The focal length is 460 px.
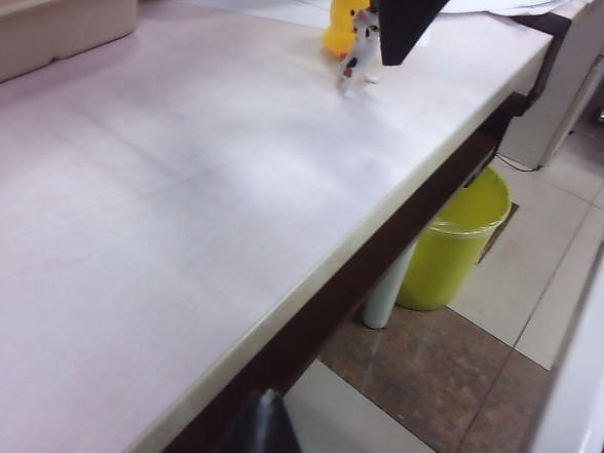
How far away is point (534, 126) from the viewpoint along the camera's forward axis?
4.519 feet

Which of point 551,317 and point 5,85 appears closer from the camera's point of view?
point 5,85

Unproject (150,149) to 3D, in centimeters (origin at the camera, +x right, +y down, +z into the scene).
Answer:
(-8.7, -4.4, 27.0)

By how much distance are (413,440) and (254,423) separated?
883 millimetres

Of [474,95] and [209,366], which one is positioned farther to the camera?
[474,95]

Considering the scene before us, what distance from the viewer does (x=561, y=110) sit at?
1314 millimetres

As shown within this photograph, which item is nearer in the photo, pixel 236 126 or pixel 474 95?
pixel 236 126

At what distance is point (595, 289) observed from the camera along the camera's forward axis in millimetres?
217

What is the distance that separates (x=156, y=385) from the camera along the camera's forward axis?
0.588 feet

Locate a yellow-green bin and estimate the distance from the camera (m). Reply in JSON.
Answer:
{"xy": [454, 243], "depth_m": 0.881}

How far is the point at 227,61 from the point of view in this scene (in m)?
0.341

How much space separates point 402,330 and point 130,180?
0.859 meters

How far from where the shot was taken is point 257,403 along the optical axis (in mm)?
92

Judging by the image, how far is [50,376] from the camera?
0.590 ft

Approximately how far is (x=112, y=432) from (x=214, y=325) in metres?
0.052

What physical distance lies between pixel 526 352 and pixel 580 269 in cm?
31.6

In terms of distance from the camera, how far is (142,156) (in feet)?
0.872

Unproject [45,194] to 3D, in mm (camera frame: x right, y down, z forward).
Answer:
(-131, -16, 243)
